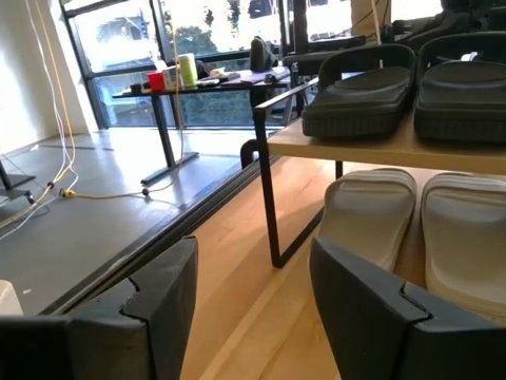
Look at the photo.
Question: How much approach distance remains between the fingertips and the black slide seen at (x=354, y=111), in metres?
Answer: 0.172 metres along the approach axis.

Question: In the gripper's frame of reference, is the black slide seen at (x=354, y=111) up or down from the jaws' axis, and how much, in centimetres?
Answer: The gripper's vertical error to the black slide seen at (x=354, y=111), expressed in its own frame, is 2.5 centimetres up.

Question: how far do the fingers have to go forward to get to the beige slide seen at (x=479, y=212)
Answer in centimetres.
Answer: 22.3 centimetres more.

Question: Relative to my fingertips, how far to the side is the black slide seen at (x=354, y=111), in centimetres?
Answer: Best guess: 8.9 centimetres to the right.

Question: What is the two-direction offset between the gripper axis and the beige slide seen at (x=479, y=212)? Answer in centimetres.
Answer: To line the gripper up with the beige slide seen at (x=479, y=212) in its own frame, it should move 24.9 centimetres to the right and 8.1 centimetres down.

